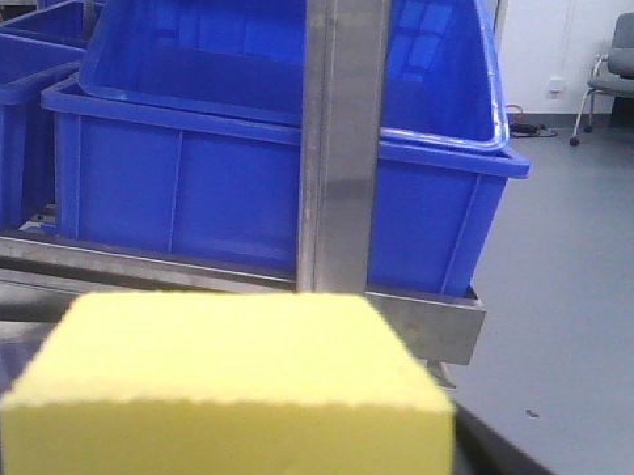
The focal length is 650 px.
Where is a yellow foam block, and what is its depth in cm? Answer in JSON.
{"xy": [212, 449], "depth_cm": 7.3}
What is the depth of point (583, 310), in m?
2.315
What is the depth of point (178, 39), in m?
0.906
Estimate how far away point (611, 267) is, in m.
2.655
